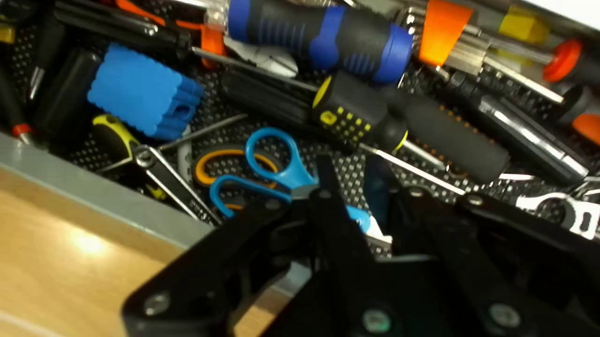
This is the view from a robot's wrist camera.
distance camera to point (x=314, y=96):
0.266 m
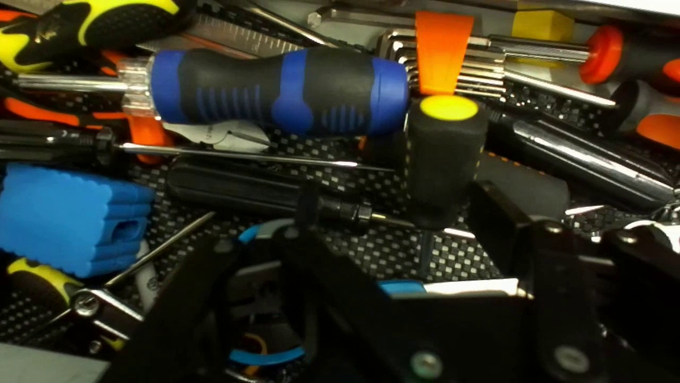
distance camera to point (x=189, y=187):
0.239 m
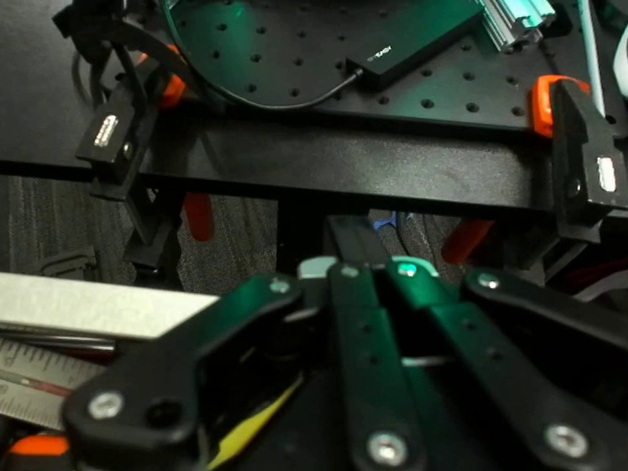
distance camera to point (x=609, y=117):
0.353 m
